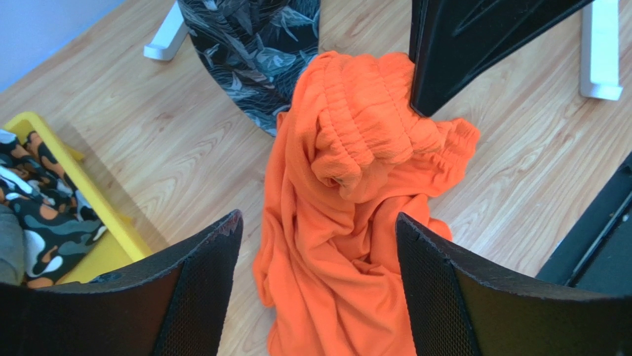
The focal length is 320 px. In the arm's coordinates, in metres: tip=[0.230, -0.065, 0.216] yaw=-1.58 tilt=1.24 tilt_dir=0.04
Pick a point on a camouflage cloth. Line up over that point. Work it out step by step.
Camouflage cloth: pixel (60, 223)
Going straight down, the gripper lands at: (337, 255)
Offset right in the picture ≈ -0.300 m
Offset up in the picture ≈ 0.039 m
Picture right, in the arm's axes = (cos(yaw), sin(yaw)) = (cos(-1.58), sin(-1.58)) = (-0.009, -1.000)
Picture up, in the arm's axes = (-sin(yaw), cos(yaw)) = (1.000, -0.009)
Move = offset right × picture right + offset up × picture up = -0.300 × (-0.009, -1.000) + 0.039 × (1.000, -0.009) = (0.042, 0.300) m
Target = tip + move = (0.230, -0.065) + (0.042, 0.300) = (0.272, 0.235) m
Distance to move = √(0.042² + 0.300²) = 0.303 m
Already lined up (within 0.02 m)? 0.303 ≥ 0.02, so no
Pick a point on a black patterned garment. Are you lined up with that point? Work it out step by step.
Black patterned garment: pixel (253, 35)
Going straight down, the gripper lands at: (337, 255)
Offset right in the picture ≈ -0.091 m
Offset up in the picture ≈ 0.238 m
Picture right, in the arm's axes = (cos(yaw), sin(yaw)) = (cos(-1.58), sin(-1.58)) = (-0.009, -1.000)
Picture up, in the arm's axes = (-sin(yaw), cos(yaw)) = (1.000, -0.009)
Move = offset right × picture right + offset up × picture up = -0.091 × (-0.009, -1.000) + 0.238 × (1.000, -0.009) = (0.239, 0.089) m
Target = tip + move = (0.230, -0.065) + (0.239, 0.089) = (0.469, 0.024) m
Distance to move = √(0.239² + 0.089²) = 0.255 m
Lined up (within 0.02 m)? 0.255 ≥ 0.02, so no
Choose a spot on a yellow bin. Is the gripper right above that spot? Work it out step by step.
Yellow bin: pixel (119, 236)
Going straight down, the gripper lands at: (337, 255)
Offset right in the picture ≈ -0.221 m
Offset up in the picture ≈ 0.023 m
Picture right, in the arm's axes = (cos(yaw), sin(yaw)) = (cos(-1.58), sin(-1.58)) = (-0.009, -1.000)
Picture up, in the arm's axes = (-sin(yaw), cos(yaw)) = (1.000, -0.009)
Move = offset right × picture right + offset up × picture up = -0.221 × (-0.009, -1.000) + 0.023 × (1.000, -0.009) = (0.025, 0.221) m
Target = tip + move = (0.230, -0.065) + (0.025, 0.221) = (0.255, 0.156) m
Distance to move = √(0.025² + 0.221²) = 0.222 m
Lined up (within 0.02 m)? 0.222 ≥ 0.02, so no
